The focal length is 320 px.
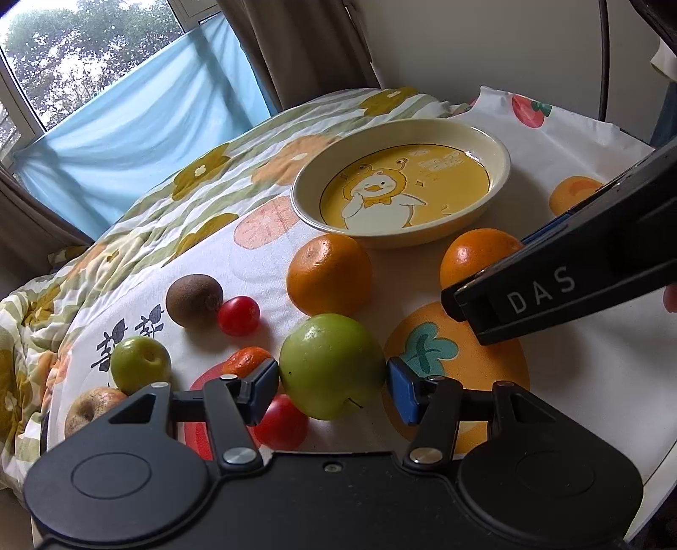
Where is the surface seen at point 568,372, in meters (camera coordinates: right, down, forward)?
(0.131, 0.044, 0.136)

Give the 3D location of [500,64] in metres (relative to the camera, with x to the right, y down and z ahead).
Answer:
(0.483, -0.662, 0.636)

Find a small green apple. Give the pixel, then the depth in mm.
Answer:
(140, 363), 203 mm

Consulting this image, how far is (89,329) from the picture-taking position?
0.337 m

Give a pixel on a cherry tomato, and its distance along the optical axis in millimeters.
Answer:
(238, 315), 223 millimeters

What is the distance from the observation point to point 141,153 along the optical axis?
3.987 ft

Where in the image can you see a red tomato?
(282,427)

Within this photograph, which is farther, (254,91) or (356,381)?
(254,91)

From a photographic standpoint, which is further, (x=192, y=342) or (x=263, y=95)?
(x=263, y=95)

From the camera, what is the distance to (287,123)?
1014mm

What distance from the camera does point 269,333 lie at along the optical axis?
22.7 centimetres

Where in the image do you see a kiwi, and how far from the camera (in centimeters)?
[194, 299], 23.8 centimeters

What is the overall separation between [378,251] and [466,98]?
3.269 ft

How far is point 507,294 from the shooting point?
0.230ft

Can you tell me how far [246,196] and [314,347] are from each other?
719 millimetres

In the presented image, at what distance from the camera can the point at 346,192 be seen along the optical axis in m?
0.297

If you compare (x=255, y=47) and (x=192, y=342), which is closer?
(x=192, y=342)

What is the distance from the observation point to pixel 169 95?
3.666 ft

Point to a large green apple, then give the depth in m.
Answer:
[332, 365], 0.133 m

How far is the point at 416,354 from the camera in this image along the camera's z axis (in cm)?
17.9

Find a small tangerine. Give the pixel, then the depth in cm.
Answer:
[246,360], 18.2 cm

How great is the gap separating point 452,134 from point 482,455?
31.4cm

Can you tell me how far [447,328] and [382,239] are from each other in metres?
0.072
